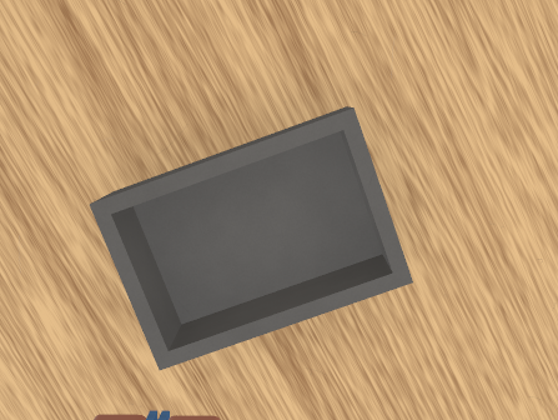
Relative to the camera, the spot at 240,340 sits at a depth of 27.4 centimeters.
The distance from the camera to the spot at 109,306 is 31.1 centimeters.
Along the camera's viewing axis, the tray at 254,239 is 30.1 centimeters out.
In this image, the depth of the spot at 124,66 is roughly 29.3 centimeters.
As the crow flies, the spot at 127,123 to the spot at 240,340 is 10.6 centimeters.
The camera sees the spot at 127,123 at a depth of 29.6 centimeters.
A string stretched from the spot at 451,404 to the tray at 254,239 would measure 12.2 centimeters.
